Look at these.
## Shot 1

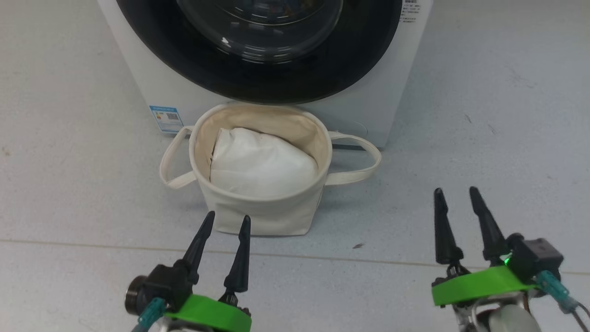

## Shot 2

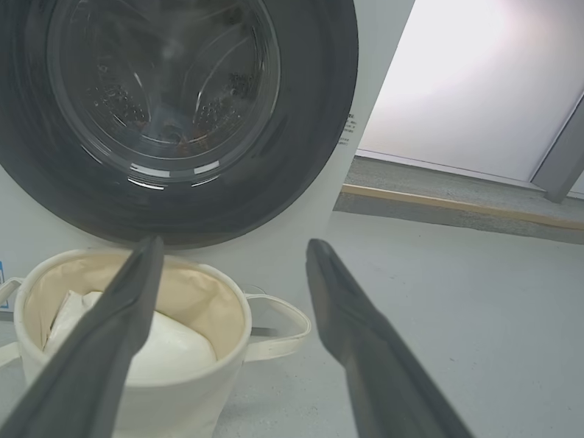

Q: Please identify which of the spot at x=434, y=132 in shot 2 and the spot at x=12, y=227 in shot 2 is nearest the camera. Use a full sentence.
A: Between the spot at x=434, y=132 in shot 2 and the spot at x=12, y=227 in shot 2, the lens is nearest to the spot at x=12, y=227 in shot 2.
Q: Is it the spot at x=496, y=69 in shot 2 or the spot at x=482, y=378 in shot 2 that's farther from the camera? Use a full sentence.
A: Of the spot at x=496, y=69 in shot 2 and the spot at x=482, y=378 in shot 2, the one with the larger depth is the spot at x=496, y=69 in shot 2.
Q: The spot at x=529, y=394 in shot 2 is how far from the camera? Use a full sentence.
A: The spot at x=529, y=394 in shot 2 is at a depth of 87.2 cm.
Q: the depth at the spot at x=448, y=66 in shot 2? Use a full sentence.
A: Seen from the camera, the spot at x=448, y=66 in shot 2 lies at a depth of 163.0 cm.
